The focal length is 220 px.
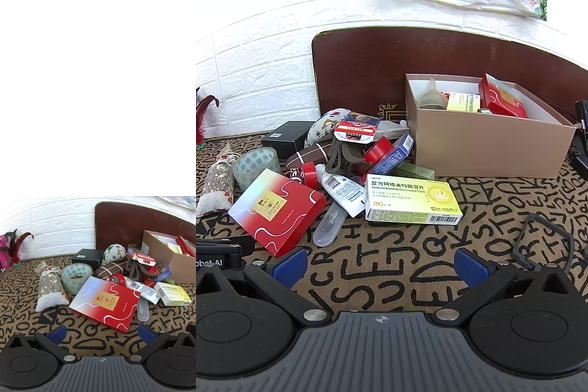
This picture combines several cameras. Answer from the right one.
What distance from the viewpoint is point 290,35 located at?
42.9 centimetres

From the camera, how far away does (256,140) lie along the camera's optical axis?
51.6cm

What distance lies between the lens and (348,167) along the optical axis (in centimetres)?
34.2

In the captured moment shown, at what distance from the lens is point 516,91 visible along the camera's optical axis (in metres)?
0.486

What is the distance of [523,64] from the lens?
0.461 m

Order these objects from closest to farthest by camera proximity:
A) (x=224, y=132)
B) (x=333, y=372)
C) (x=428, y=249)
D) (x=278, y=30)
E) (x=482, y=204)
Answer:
(x=333, y=372) < (x=428, y=249) < (x=482, y=204) < (x=278, y=30) < (x=224, y=132)

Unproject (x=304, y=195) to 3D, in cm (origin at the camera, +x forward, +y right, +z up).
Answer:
(28.5, -11.6, 0.1)

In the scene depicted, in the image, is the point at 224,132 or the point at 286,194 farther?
the point at 224,132

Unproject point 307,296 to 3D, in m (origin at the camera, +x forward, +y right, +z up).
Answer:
(0.212, -0.090, -0.107)

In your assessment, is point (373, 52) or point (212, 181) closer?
point (212, 181)

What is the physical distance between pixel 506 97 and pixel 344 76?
390 millimetres

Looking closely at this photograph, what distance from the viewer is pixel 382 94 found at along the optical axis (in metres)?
0.538

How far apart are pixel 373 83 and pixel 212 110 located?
53.7 centimetres

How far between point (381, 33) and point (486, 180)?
41.1cm

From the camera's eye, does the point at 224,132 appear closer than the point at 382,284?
No

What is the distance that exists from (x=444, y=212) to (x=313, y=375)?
258mm

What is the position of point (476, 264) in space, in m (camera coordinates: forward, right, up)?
(0.099, 0.040, -0.033)

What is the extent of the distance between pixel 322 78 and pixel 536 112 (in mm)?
532

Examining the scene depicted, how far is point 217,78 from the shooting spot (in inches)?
18.22

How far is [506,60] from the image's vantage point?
46.1 cm

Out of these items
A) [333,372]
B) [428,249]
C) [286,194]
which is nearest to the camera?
[333,372]

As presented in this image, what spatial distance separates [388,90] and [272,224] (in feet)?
1.416

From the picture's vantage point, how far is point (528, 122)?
0.299m
